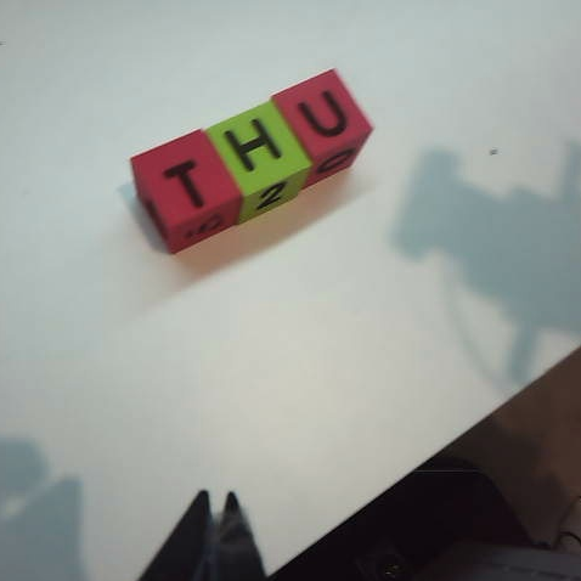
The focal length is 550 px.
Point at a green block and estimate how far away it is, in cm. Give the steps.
Pixel: (263, 154)
Opposite edges: (240, 114), (279, 203)
Size in the image = sqrt((279 - 240)**2 + (203 - 114)**2) = 97 px
Real size ~ 6.4 cm
Distance = focal length * real size / size in the image = 550 * 6.4 / 97 = 36.3 cm
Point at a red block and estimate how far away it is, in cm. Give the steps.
Pixel: (330, 127)
Opposite edges: (303, 82), (343, 168)
Size in the image = sqrt((343 - 303)**2 + (168 - 82)**2) = 95 px
Real size ~ 6.5 cm
Distance = focal length * real size / size in the image = 550 * 6.5 / 95 = 37.6 cm
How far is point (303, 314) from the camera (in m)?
0.375
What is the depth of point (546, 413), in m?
1.168
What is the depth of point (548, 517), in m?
1.104
